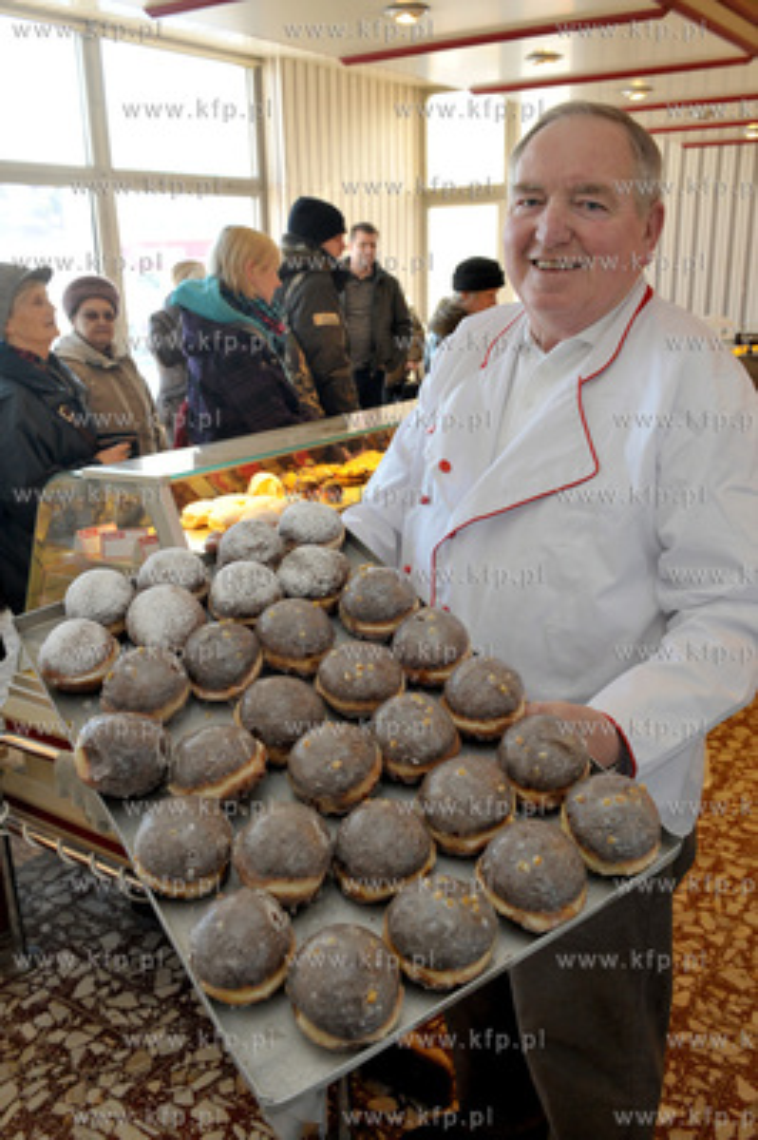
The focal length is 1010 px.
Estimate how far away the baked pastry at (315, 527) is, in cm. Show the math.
Endpoints: (278, 525), (344, 525)
Actual size ≈ 8.0 cm
Size in pixels = 344 − 278 = 66 px
Depth = focal length × actual size / size in pixels = 1010 × 8.0 / 66 = 122.4 cm
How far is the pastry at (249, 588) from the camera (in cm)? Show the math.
Endpoints: (208, 594), (282, 594)
Actual size ≈ 8.3 cm
Size in pixels = 282 − 208 = 74 px
Depth = focal length × actual size / size in pixels = 1010 × 8.3 / 74 = 113.3 cm
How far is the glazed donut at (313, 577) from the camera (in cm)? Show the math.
Endpoints: (280, 562), (346, 582)
Actual size ≈ 7.8 cm
Size in pixels = √((346 − 280)² + (582 − 562)²) = 69 px
Depth = focal length × actual size / size in pixels = 1010 × 7.8 / 69 = 114.2 cm
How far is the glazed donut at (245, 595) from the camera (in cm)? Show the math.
Endpoints: (208, 593), (282, 593)
Actual size ≈ 8.3 cm
Size in pixels = 282 − 208 = 74 px
Depth = focal length × actual size / size in pixels = 1010 × 8.3 / 74 = 113.3 cm
